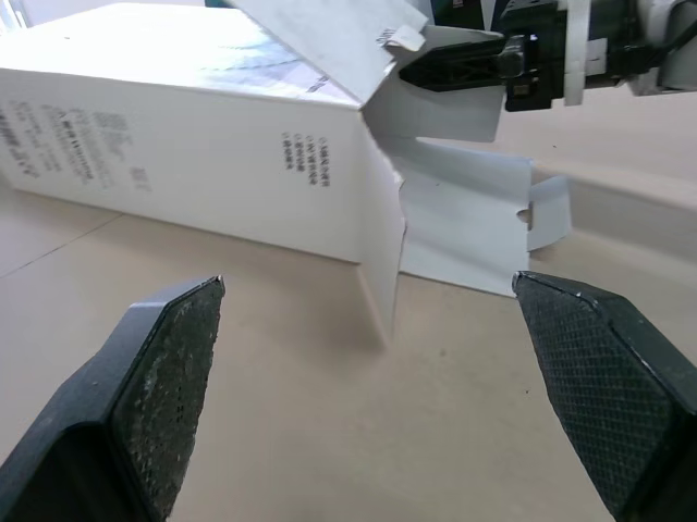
Input: which one closer to camera, the point at 416,129 or the point at 482,318?
Output: point at 482,318
Input: Say which is nearer to the lens: the point at 270,134 or the point at 622,324.
Output: point at 622,324
Input: Tell me how far into the scene the point at 636,47 sits, measured from the camera. Give it in metres. Roughly is fine.
Output: 0.22
Input: Give me the range from the camera to the point at 149,71. Give it in metres. Roughly is fine.
Output: 0.21
